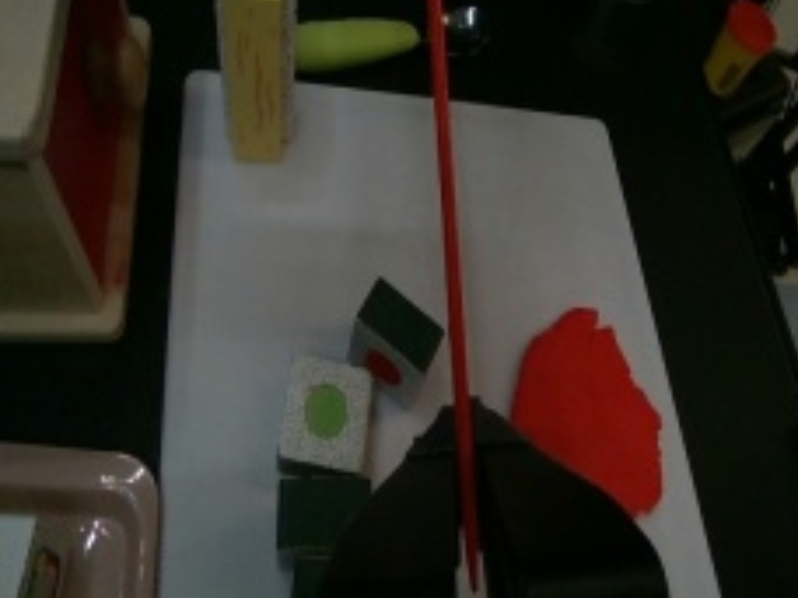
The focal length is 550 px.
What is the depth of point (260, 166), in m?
0.302
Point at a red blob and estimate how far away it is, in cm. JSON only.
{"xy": [579, 403], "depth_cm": 29.8}
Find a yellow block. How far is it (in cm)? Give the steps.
Location: (250, 19)
Opposite edges: (224, 69), (280, 67)
Size in pixels = √((280 − 224)² + (69 − 67)²) = 56 px
Real size ≈ 2.6 cm
Distance from the camera = focal length × real size ÷ size in pixels = 550 × 2.6 ÷ 56 = 25.5 cm
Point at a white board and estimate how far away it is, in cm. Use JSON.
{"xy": [278, 264], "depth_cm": 28.6}
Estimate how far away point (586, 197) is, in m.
0.361
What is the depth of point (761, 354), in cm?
35.9
